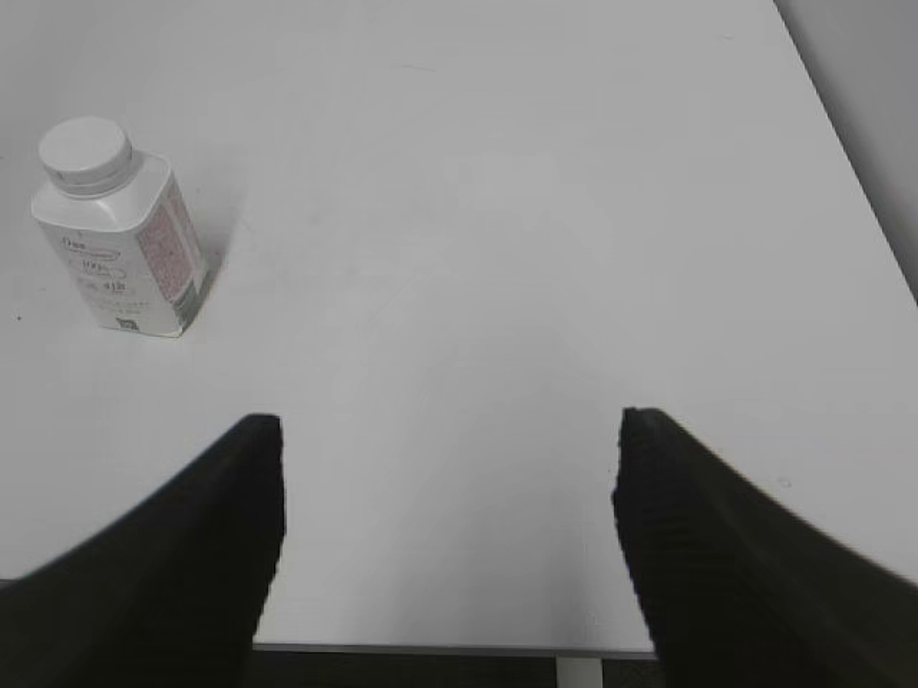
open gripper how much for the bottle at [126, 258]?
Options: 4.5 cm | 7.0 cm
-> 7.0 cm
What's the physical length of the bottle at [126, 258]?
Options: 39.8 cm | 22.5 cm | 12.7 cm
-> 12.7 cm
